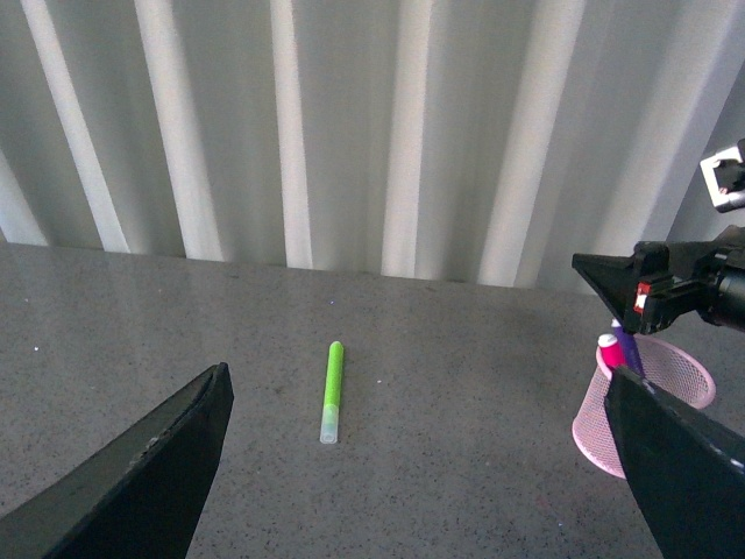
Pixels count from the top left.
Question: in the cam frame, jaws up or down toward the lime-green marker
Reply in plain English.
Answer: That's a move down.

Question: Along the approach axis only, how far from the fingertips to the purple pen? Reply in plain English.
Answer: It's 23.9 cm.

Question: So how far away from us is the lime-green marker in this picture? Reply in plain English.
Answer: 46.5 cm or so.

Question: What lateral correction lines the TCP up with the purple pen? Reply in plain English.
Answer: Probably 21.7 cm right.

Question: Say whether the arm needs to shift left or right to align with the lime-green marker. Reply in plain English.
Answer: Easy: left.

